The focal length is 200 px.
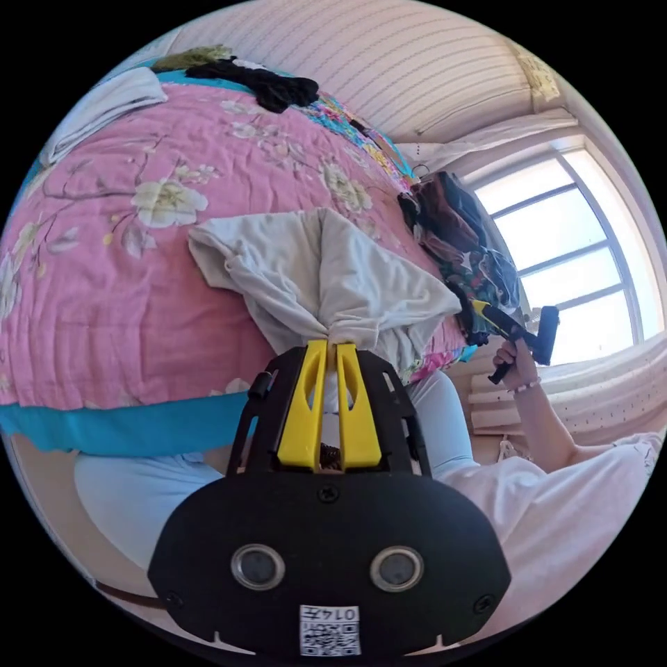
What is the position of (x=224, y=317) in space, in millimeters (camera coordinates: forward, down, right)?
(179, -24, -113)

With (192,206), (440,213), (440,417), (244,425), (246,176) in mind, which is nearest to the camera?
(244,425)

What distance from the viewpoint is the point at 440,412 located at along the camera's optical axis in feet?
1.388

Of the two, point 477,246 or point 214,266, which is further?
point 477,246

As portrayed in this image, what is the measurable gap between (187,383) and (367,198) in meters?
0.576

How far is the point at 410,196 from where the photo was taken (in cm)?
64.5

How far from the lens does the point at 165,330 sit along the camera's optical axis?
139 mm

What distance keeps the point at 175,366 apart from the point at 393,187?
35.62 inches

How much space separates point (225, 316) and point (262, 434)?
0.155 metres

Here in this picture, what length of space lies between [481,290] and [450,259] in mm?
178

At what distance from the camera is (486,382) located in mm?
1307

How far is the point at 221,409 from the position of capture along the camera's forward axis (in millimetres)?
178

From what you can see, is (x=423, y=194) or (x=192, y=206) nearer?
(x=192, y=206)

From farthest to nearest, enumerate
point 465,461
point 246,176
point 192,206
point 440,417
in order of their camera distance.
point 440,417
point 465,461
point 246,176
point 192,206

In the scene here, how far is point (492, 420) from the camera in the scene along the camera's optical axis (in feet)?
3.799

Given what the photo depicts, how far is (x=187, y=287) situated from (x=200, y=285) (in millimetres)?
13

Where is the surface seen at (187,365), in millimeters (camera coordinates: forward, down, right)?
(153, 24, -139)

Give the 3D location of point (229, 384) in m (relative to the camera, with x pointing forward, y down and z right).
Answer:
(0.180, 0.045, -0.108)

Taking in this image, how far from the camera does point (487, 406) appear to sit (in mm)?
1232

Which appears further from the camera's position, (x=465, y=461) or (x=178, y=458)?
(x=465, y=461)

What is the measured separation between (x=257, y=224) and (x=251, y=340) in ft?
0.488

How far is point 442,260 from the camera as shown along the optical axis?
0.691 m

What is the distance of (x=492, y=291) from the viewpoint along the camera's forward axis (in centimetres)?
54.1
